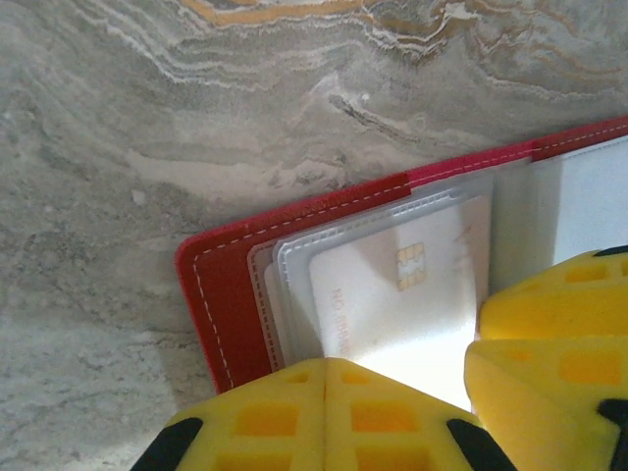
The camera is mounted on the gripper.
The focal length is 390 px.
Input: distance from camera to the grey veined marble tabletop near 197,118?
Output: Relative to the camera, the grey veined marble tabletop near 197,118 sits at a depth of 74 mm.
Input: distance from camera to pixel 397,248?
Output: Relative to the camera, pixel 397,248 sits at a depth of 95 mm.
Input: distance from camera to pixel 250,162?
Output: Relative to the camera, pixel 250,162 sits at a depth of 81 mm.
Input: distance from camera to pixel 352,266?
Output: Relative to the camera, pixel 352,266 sits at a depth of 90 mm.
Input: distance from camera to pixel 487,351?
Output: Relative to the camera, pixel 487,351 sits at a depth of 90 mm.
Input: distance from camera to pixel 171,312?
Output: Relative to the camera, pixel 171,312 sits at a depth of 83 mm.
